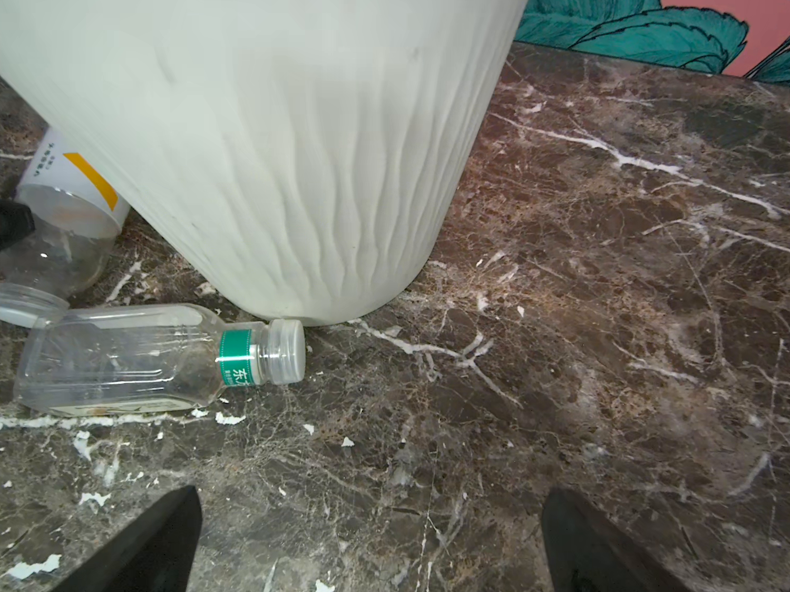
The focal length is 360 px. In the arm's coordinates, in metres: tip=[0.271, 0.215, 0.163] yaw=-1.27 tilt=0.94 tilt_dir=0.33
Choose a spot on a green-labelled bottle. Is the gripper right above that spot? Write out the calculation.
Green-labelled bottle: at (128, 357)
Going straight down, the gripper lands at: (373, 503)
Gap right in the picture ≈ -0.144 m
Gap up in the picture ≈ 0.073 m
Picture right, in the arm's axes = (cos(yaw), sin(yaw)) = (cos(-1.27), sin(-1.27)) = (0.296, -0.955)
Picture up, in the arm's axes = (-sin(yaw), cos(yaw)) = (0.955, 0.296)
Move = gap right · picture right + gap up · picture up = -0.144 · (0.296, -0.955) + 0.073 · (0.955, 0.296) = (0.027, 0.159) m
Target = tip + move = (0.271, 0.215) + (0.027, 0.159) = (0.298, 0.374) m
Distance to move = √(0.027² + 0.159²) = 0.161 m
Lined up (within 0.02 m)? 0.161 ≥ 0.02, so no
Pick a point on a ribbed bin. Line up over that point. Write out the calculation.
Ribbed bin: at (250, 144)
Going straight down, the gripper lands at: (373, 503)
Gap right in the picture ≈ -0.035 m
Gap up in the picture ≈ 0.094 m
Picture right, in the arm's axes = (cos(yaw), sin(yaw)) = (cos(-1.27), sin(-1.27)) = (0.296, -0.955)
Picture up, in the arm's axes = (-sin(yaw), cos(yaw)) = (0.955, 0.296)
Move = gap right · picture right + gap up · picture up = -0.035 · (0.296, -0.955) + 0.094 · (0.955, 0.296) = (0.079, 0.061) m
Target = tip + move = (0.271, 0.215) + (0.079, 0.061) = (0.350, 0.276) m
Distance to move = √(0.079² + 0.061²) = 0.100 m
Lined up already (within 0.02 m)? 0.100 ≥ 0.02, so no
